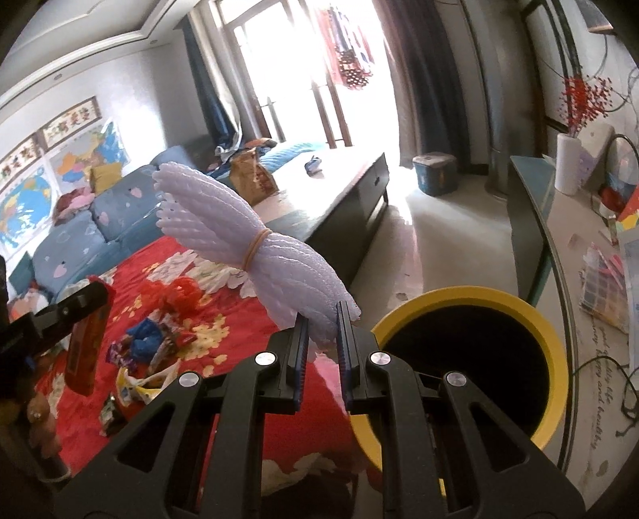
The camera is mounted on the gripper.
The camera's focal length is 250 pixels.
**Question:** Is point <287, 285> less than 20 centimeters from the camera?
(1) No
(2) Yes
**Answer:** (2)

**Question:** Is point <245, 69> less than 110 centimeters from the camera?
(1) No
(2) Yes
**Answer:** (1)

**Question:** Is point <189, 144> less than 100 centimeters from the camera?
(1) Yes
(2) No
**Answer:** (2)

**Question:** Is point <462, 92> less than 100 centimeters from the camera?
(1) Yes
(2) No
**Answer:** (2)

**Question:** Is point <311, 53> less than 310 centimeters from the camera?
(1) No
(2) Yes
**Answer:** (2)

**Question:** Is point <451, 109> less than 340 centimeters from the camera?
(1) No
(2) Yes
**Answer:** (2)

